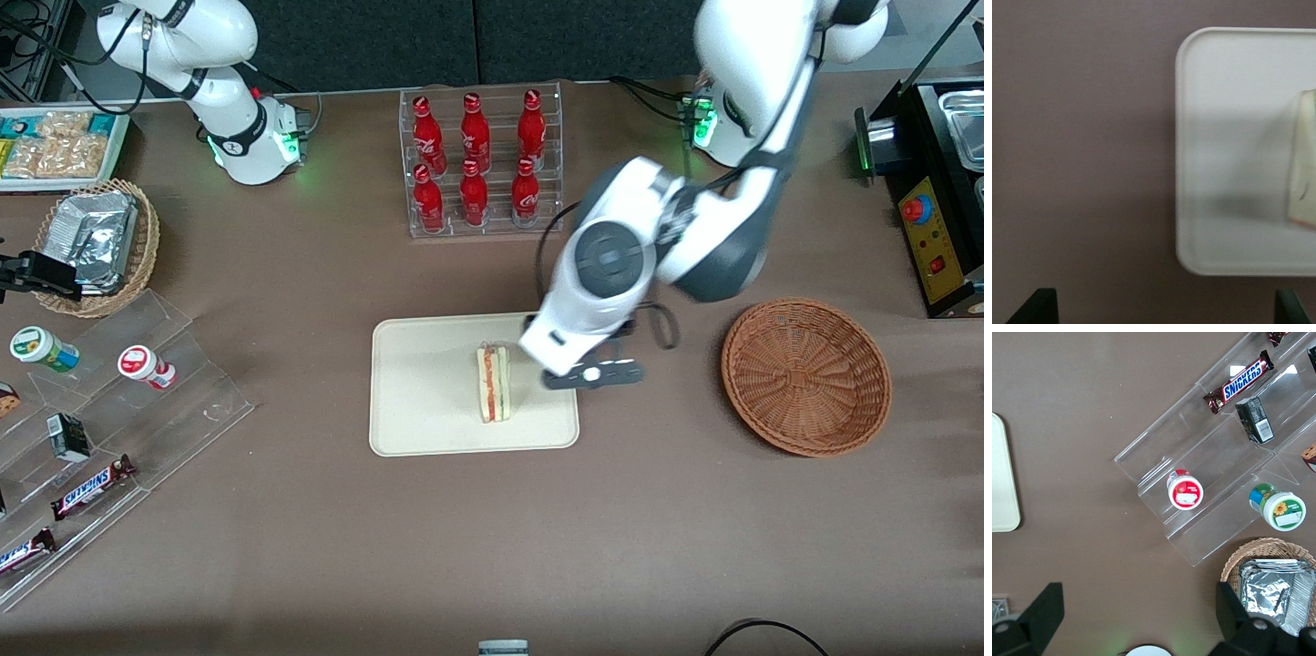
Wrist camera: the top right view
Which one is deeper in the image, pixel (1026, 246) or the tray near (1214, 152)?
(1) pixel (1026, 246)
(2) the tray near (1214, 152)
Answer: (1) pixel (1026, 246)
Which one is deeper in the image, pixel (992, 306) or pixel (1043, 92)?
(1) pixel (992, 306)
(2) pixel (1043, 92)
Answer: (1) pixel (992, 306)
What is the distance between the camera and pixel (1262, 218)?
(1) 183.5 cm
(2) 85.5 cm
(3) 18.6 cm
(4) 39.9 cm
Answer: (4) 39.9 cm
How far from the camera would you say pixel (1240, 259) is?
(1) 41.5 cm
(2) 83.7 cm
Answer: (1) 41.5 cm
Depth to pixel (1041, 111), please.
(1) 14.0 cm
(2) 23.5 cm
(3) 66.5 cm
(4) 39.6 cm
Answer: (4) 39.6 cm
How much distance separates the camera from pixel (1165, 141)?
(1) 63.7 cm
(2) 23.7 cm
(3) 38.9 cm
Answer: (3) 38.9 cm
